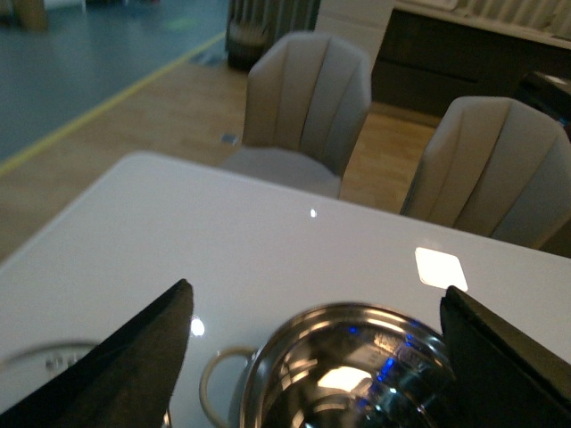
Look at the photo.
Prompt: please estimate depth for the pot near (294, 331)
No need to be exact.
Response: roughly 33 cm

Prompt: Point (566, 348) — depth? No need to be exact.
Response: roughly 56 cm

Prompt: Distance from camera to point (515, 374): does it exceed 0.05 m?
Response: yes

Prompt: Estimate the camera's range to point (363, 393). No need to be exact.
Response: roughly 37 cm

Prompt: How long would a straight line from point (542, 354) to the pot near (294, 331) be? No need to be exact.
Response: roughly 27 cm

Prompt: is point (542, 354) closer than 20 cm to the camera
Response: yes

